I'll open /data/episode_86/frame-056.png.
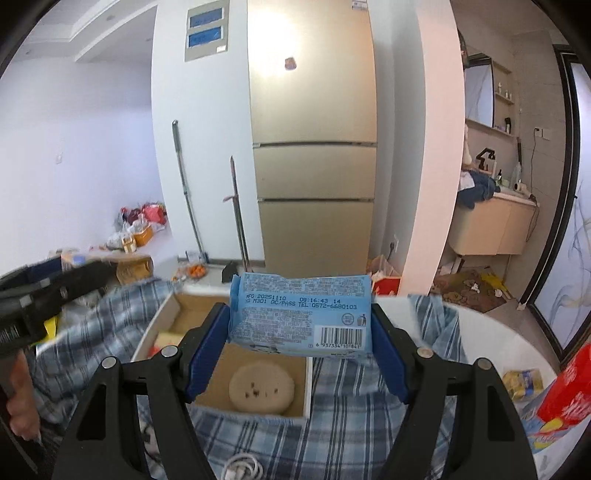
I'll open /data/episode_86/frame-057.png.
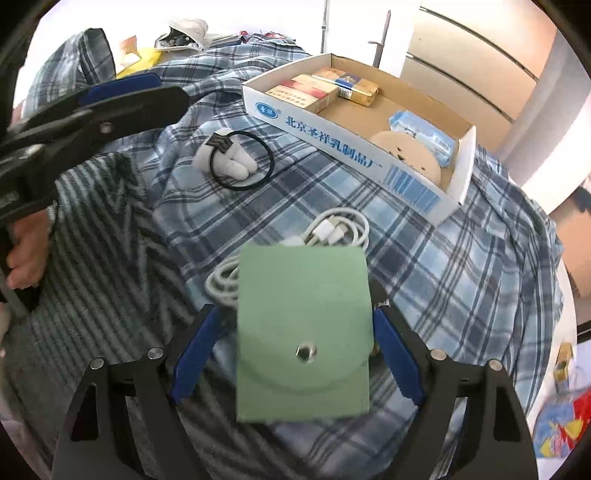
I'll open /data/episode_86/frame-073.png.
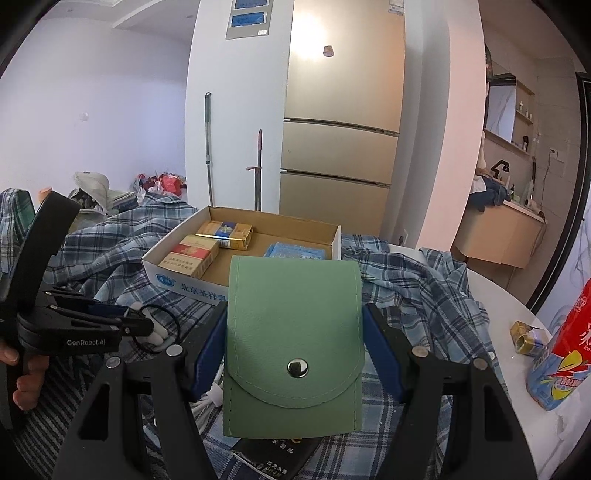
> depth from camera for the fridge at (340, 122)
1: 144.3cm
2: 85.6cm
2
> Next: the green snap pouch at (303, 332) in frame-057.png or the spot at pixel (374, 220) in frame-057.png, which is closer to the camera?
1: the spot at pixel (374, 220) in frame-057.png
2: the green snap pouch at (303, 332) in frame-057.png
2
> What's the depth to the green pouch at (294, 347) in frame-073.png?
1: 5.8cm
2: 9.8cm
2
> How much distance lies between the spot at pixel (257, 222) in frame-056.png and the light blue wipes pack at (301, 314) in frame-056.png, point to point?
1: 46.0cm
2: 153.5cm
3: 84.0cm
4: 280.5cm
2
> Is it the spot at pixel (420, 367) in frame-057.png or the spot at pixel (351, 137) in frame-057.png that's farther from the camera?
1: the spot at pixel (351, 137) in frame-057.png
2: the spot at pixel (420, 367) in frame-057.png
1
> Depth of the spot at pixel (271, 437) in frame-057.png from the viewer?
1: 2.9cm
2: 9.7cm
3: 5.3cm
2
